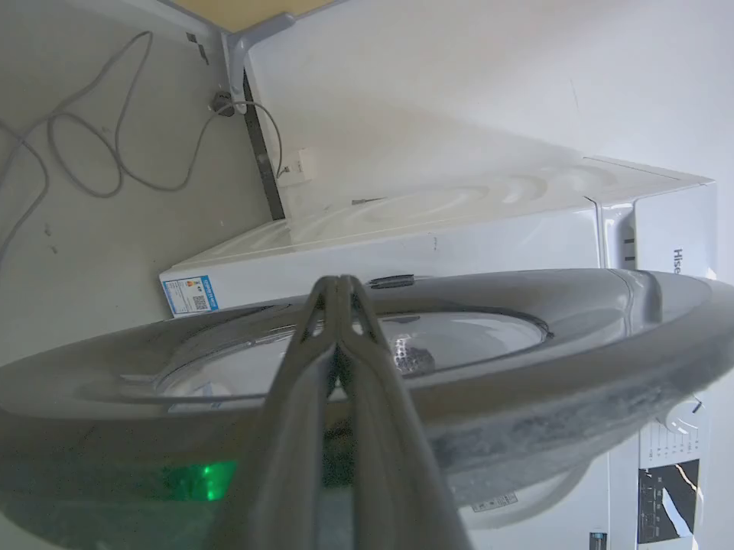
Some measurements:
State how much farther from the camera the point at x=264, y=221 is than the point at x=70, y=273. (Unit: centimeters) -> Around 51 centimeters
State how much farther from the camera the point at x=382, y=186 is than the point at x=346, y=264. (Unit: centimeters) -> Around 44 centimeters
State how much farther from the camera the point at x=382, y=122 is than the point at x=406, y=266. (Unit: centimeters) -> Around 42 centimeters
Using depth, how far is the point at x=382, y=122 from the point at x=346, y=264 in centimeters? -> Around 57 centimeters
depth of the point at x=36, y=115
(Unit: centimeters) -> Around 51 centimeters
How far would I have to move to get from the point at x=264, y=221 to the point at x=70, y=273 in a straight line in centimeters? -> Around 56 centimeters
